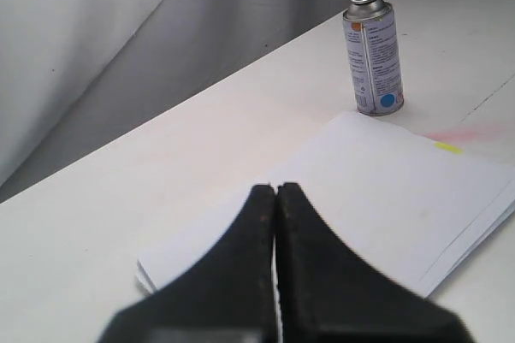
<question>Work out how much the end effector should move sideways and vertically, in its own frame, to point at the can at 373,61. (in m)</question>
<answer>Right: 0.117 m; down: 0.039 m</answer>
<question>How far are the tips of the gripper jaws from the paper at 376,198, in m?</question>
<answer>0.313 m</answer>
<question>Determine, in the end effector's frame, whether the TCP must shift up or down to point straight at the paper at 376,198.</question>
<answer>Down</answer>
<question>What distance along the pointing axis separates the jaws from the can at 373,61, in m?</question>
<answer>0.387 m</answer>
